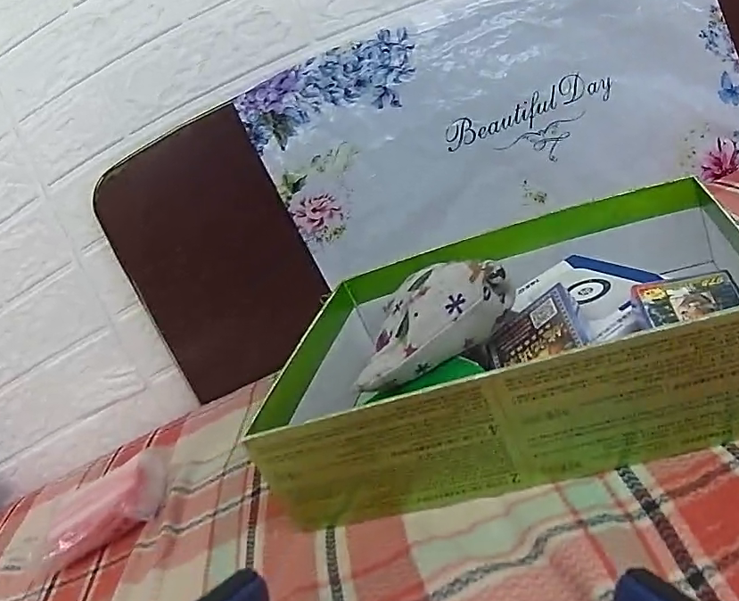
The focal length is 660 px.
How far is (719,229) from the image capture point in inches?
14.56

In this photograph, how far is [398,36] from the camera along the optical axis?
0.565 m

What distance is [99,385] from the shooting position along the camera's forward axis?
65.3 cm

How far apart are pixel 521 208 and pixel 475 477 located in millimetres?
356

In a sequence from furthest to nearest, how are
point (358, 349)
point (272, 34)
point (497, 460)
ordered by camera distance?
1. point (272, 34)
2. point (358, 349)
3. point (497, 460)

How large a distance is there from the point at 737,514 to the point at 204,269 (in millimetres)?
504

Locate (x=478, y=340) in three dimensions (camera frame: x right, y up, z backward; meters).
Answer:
(0.059, -0.021, -0.360)

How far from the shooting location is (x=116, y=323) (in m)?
0.639

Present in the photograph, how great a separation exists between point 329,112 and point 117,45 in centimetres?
22.0

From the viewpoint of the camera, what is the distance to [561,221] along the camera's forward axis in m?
0.451

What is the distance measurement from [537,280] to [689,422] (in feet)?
0.607

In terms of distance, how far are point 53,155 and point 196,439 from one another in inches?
12.33

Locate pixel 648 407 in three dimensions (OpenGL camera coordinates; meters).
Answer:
(0.122, -0.045, -0.269)

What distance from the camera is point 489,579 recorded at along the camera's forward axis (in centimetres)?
25.5

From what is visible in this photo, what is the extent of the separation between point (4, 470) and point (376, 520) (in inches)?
21.75

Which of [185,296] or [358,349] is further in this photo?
[185,296]

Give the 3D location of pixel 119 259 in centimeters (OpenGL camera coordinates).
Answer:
(-24.2, 4.7, -61.1)

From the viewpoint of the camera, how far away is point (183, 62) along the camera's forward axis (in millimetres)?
580

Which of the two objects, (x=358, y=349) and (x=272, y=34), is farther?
(x=272, y=34)

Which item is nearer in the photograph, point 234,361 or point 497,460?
point 497,460

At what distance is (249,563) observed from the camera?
34.1 centimetres

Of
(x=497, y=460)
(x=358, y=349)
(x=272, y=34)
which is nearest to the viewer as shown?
(x=497, y=460)

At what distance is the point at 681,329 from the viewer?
0.250m
